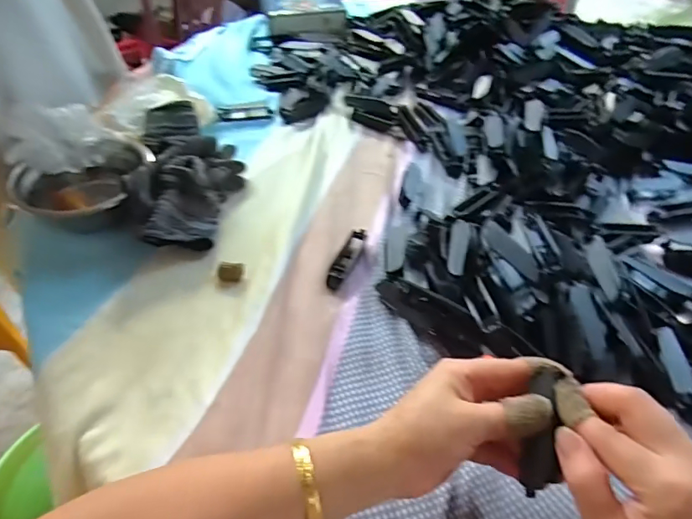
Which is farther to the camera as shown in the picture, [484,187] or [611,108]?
[611,108]

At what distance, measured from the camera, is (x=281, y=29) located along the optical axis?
862 mm

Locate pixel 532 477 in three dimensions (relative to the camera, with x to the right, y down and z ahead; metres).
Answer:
(0.111, 0.130, 0.283)

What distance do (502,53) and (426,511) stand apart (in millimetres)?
675

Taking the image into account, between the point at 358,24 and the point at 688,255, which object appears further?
the point at 358,24

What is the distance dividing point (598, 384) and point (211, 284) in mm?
328

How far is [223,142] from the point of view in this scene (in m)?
0.567

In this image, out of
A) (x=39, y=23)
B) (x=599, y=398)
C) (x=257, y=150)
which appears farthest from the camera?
(x=39, y=23)

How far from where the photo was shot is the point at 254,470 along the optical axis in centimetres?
26.9

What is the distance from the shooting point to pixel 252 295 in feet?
1.415

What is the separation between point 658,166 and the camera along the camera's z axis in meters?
0.611

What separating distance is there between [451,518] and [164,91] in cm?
60.9

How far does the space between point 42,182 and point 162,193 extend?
0.146 metres

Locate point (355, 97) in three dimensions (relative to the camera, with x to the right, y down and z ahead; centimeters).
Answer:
(1.4, -23.5, 68.8)

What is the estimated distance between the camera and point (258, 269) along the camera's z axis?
1.489 feet

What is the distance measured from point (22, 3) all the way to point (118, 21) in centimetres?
170.1

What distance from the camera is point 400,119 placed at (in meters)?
0.648

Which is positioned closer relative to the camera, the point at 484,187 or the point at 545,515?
the point at 545,515

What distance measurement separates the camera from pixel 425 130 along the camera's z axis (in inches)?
25.10

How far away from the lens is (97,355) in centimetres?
38.9

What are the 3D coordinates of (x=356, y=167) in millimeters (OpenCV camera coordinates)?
(13, -113, 586)

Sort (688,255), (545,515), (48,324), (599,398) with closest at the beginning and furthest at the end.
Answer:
(599,398) → (545,515) → (48,324) → (688,255)

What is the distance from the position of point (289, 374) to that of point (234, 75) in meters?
0.531
